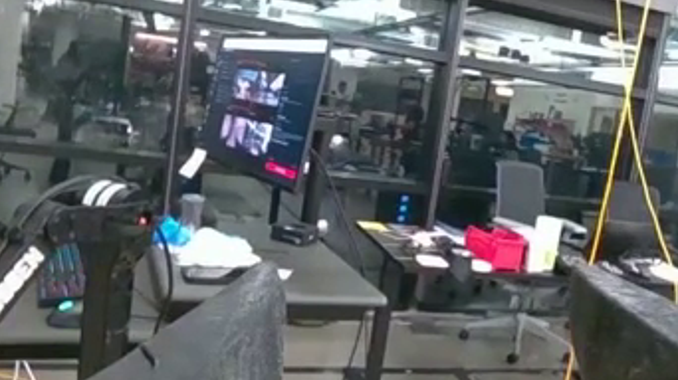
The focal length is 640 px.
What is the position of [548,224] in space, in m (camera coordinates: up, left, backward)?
(-0.143, -0.874, -2.631)

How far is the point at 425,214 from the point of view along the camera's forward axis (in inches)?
142.44

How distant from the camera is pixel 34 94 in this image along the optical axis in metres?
3.276

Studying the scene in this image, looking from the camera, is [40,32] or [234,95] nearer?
[234,95]

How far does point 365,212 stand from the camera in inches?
141.93

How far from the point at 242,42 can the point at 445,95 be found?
2.217 metres

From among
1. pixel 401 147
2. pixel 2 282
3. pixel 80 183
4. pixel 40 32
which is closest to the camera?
pixel 2 282

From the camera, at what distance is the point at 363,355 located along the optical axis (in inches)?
129.05

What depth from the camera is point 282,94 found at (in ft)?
4.405

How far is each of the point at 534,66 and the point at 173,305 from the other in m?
3.088

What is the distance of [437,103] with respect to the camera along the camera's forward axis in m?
3.610

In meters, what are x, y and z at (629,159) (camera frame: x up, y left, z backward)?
(0.187, -1.766, -3.790)

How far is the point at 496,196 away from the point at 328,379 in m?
1.334

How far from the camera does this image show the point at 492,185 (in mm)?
3796

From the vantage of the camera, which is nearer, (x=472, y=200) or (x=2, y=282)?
(x=2, y=282)

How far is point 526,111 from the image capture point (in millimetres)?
3772

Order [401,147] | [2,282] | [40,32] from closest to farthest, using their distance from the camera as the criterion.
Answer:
[2,282], [40,32], [401,147]

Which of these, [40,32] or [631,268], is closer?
[631,268]

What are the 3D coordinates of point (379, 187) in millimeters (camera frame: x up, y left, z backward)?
(19, -233, -3574)

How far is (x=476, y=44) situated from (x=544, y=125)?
661 mm

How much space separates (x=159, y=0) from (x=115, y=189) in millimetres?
2905

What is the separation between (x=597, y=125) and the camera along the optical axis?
390.3 centimetres

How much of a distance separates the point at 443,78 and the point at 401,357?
154.9 centimetres
